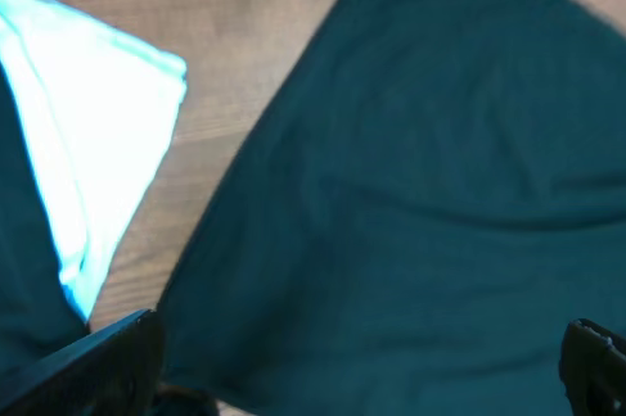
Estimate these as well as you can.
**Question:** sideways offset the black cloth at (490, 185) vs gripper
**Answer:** right 0.113 metres

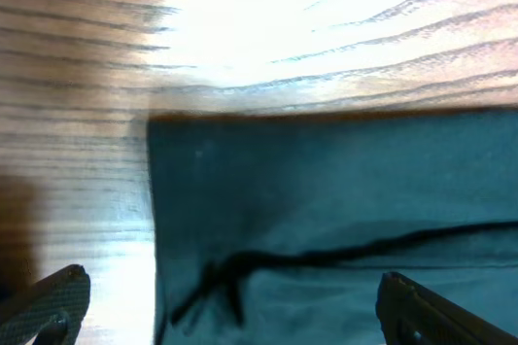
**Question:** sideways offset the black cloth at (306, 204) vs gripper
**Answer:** right 0.036 metres

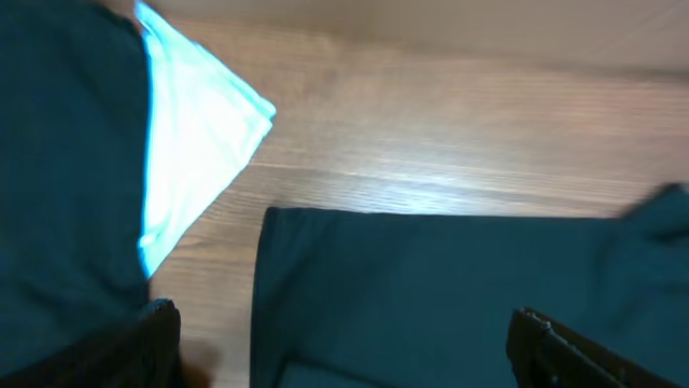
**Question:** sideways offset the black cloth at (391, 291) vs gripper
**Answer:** right 0.046 metres

